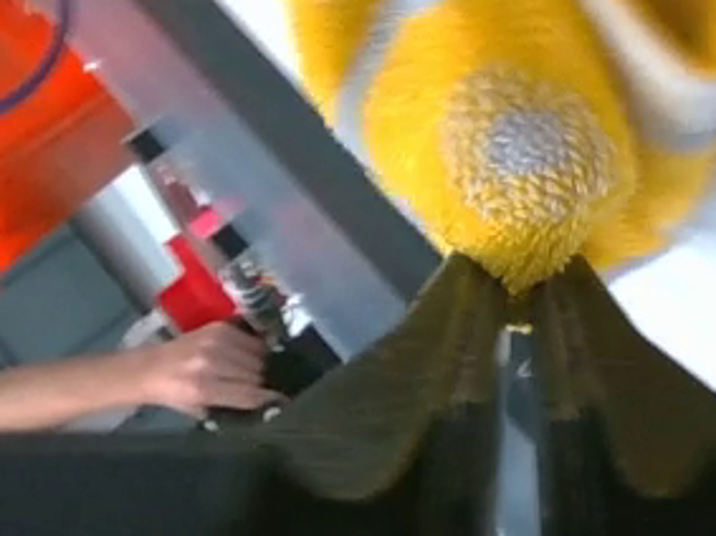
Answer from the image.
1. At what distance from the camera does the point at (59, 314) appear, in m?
2.420 meters
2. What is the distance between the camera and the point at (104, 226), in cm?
246.2 centimeters
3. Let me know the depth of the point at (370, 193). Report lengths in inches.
15.5 inches
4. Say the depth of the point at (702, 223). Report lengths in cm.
18.5 centimeters
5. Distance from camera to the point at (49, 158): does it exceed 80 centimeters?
yep
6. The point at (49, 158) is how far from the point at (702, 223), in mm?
1219 millimeters
